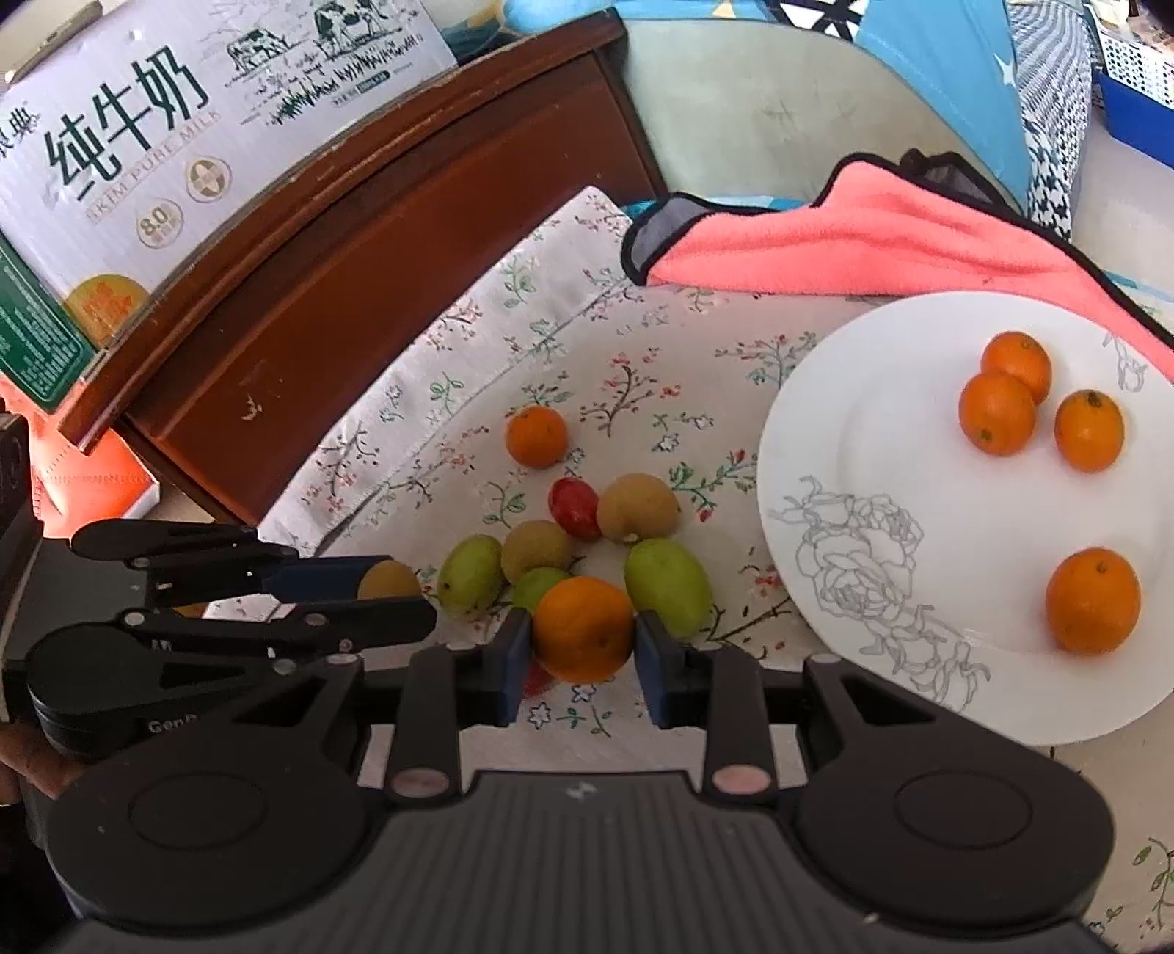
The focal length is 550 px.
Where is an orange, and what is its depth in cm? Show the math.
Pixel: (582, 627)
Edges: (583, 576), (583, 684)
Size in pixels = 684 - 576 = 108 px
True size ≈ 2.8 cm
Depth = focal length * true size / size in pixels = 550 * 2.8 / 108 = 14.3 cm
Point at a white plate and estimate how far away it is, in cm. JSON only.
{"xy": [843, 470], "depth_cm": 18.7}
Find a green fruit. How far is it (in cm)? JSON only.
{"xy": [668, 587], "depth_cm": 17.3}
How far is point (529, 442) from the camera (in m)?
0.252
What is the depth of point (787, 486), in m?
0.187
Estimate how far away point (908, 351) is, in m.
0.204
